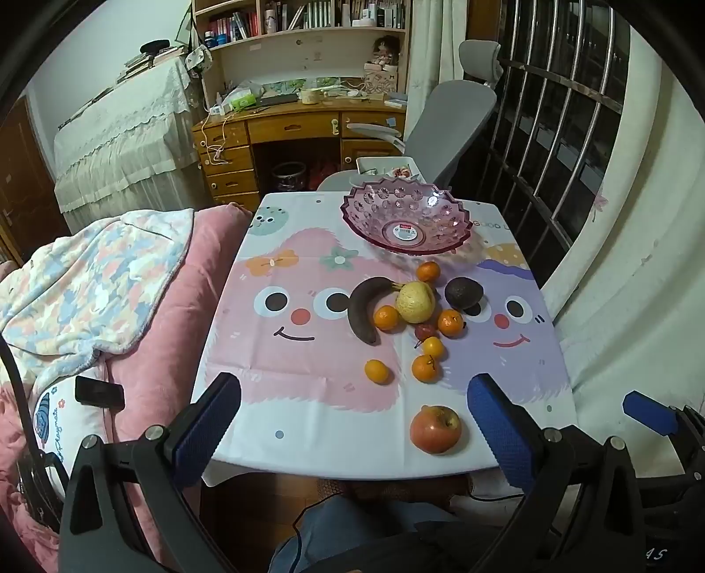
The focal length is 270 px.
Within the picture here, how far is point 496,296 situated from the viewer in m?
0.481

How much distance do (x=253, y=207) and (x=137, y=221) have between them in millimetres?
811

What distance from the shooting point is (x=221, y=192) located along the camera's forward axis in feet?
4.729

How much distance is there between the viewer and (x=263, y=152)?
140.4cm

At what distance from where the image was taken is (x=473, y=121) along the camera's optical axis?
59.1cm

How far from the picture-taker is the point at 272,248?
1.835 ft

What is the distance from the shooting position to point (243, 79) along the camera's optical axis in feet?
4.150

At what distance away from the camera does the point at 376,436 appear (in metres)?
0.340

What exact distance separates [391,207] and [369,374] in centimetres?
41.0

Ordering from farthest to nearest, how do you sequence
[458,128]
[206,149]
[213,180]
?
[213,180]
[206,149]
[458,128]

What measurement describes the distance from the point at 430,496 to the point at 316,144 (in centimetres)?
196.1

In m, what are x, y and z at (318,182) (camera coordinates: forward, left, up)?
(1.621, 0.209, 0.745)

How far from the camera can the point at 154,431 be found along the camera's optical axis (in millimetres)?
65

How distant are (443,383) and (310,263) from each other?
1.090 feet

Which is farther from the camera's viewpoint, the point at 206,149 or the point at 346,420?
the point at 206,149

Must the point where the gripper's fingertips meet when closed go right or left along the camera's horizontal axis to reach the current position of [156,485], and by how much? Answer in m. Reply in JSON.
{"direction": "left", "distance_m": 0.051}

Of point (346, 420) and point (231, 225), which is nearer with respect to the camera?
point (346, 420)

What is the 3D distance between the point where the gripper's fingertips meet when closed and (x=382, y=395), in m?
0.271

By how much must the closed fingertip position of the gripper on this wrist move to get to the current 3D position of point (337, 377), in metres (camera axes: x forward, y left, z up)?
(0.263, 0.020, -0.081)

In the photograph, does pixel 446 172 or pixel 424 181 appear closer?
pixel 446 172

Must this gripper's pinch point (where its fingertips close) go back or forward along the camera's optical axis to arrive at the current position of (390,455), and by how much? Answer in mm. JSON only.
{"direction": "forward", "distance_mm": 193}

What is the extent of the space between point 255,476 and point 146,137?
5.918 ft

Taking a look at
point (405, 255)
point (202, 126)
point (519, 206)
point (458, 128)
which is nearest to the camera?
point (405, 255)

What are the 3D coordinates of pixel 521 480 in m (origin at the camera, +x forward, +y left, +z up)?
(0.060, -0.055, -0.058)

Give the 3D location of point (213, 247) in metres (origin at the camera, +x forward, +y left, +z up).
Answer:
(0.755, 0.427, 0.159)

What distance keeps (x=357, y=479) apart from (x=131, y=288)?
2.719 ft

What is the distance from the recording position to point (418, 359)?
1.251ft
